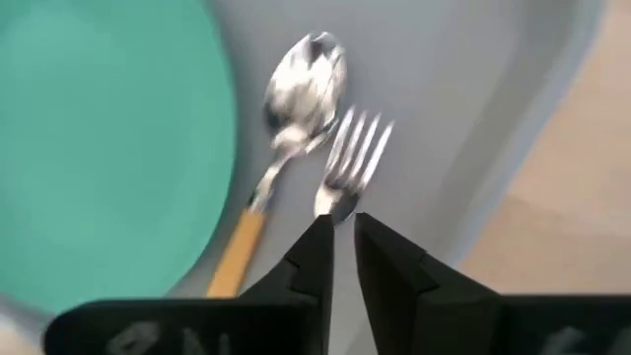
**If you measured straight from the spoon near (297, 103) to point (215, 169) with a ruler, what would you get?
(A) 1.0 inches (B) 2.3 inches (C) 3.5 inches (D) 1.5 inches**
(B)

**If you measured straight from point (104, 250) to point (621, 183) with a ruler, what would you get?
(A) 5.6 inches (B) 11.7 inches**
(B)

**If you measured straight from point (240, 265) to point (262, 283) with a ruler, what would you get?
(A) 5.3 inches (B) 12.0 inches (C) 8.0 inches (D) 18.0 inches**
(A)

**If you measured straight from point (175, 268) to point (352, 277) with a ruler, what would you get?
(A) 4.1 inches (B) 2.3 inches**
(A)

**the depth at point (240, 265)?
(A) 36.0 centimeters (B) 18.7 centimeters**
(B)

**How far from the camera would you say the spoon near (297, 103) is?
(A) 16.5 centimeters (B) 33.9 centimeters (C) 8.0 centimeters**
(A)

